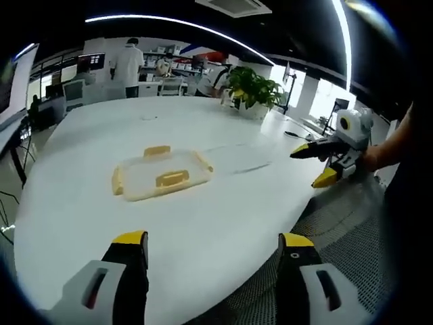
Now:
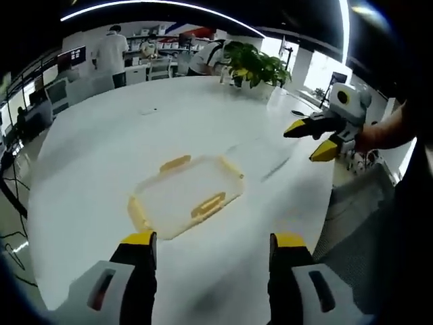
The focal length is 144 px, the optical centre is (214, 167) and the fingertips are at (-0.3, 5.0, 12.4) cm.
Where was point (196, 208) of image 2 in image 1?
[159, 177]
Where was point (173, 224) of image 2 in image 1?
[141, 190]
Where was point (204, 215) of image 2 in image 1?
[168, 187]
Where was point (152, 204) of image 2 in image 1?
[130, 175]
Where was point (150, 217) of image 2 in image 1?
[125, 183]
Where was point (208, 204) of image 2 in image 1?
[171, 177]
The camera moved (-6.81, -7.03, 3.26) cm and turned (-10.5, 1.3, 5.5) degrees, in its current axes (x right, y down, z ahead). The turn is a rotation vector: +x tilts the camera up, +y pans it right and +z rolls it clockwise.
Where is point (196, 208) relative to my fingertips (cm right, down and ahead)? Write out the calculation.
Same point in image 1: (159, 177)
Lens distortion: small
With the camera's turn undone = (159, 177) rotated by (10.5, -1.3, -5.5) degrees = (155, 156)
Disparity in y = 156 − 208 = -52 px
Pixels from centre = 156 − 167 = -11 px
Depth = (focal length × move down − pixels from centre × move ahead) ÷ disparity = (144 × (-7.03) − (-11) × 3.26) ÷ (-52) = (-1012.32 − (-35.86)) ÷ (-52) = -976.46 ÷ (-52) = 18.8 cm
Right of the camera ≈ -2.4 cm
Down from the camera ≈ 5.6 cm
From the fingertips = (right, down, depth) − fingertips = (-2.4, 5.6, 18.8) − (-0.3, 5.0, 12.4) = (-2.1, 0.6, 6.4) cm
Between the fingers? no
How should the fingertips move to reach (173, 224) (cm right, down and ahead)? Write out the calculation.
Same point in image 1: (141, 190)
Lens distortion: small
With the camera's turn undone = (141, 190) rotated by (10.5, -1.3, -5.5) degrees = (139, 171)
Disparity in y = 171 − 224 = -53 px
Pixels from centre = 171 − 167 = 4 px
Depth = (focal length × move down − pixels from centre × move ahead) ÷ disparity = (144 × (-7.03) − 4 × 3.26) ÷ (-53) = (-1012.32 − 13.04) ÷ (-53) = -1025.36 ÷ (-53) = 19.3 cm
Right of the camera ≈ -6.0 cm
Down from the camera ≈ 8.3 cm
From the fingertips = (right, down, depth) − fingertips = (-6.0, 8.3, 19.3) − (-0.3, 5.0, 12.4) = (-5.7, 3.3, 6.9) cm
Between the fingers? no
